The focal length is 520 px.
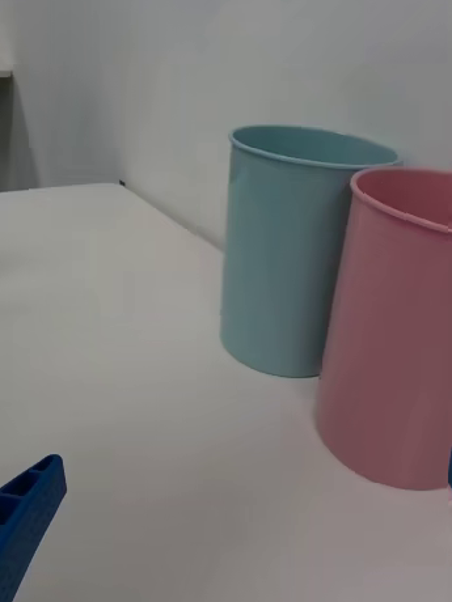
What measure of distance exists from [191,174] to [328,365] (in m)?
0.49

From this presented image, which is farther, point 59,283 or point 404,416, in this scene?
point 59,283

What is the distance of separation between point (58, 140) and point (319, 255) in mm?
1045

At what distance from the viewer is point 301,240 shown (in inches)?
17.75

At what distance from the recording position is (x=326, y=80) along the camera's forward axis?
1.854 feet

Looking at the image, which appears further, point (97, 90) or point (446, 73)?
point (97, 90)

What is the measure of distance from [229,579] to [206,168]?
0.61 meters

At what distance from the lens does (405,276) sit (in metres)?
0.34

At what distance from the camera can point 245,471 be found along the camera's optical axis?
410 millimetres

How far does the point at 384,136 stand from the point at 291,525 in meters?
0.38

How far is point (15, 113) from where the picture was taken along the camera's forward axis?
1553mm

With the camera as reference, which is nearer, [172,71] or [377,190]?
[377,190]

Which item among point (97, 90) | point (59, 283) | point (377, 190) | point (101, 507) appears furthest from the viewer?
point (97, 90)

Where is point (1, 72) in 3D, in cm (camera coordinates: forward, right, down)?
(151.4, -63.7, -65.1)

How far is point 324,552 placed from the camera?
0.35 meters

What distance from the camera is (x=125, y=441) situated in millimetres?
430

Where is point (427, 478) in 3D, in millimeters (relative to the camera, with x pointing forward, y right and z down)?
(406, 165, 145)

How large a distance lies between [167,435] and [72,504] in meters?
0.10

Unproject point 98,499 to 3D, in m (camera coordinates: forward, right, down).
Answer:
(0.377, -0.093, 0.146)

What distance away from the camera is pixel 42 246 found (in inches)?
29.87

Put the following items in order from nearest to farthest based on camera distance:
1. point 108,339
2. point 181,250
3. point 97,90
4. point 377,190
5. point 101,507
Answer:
1. point 101,507
2. point 377,190
3. point 108,339
4. point 181,250
5. point 97,90

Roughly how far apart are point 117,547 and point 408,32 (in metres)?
0.50

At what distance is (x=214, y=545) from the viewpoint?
1.145 feet
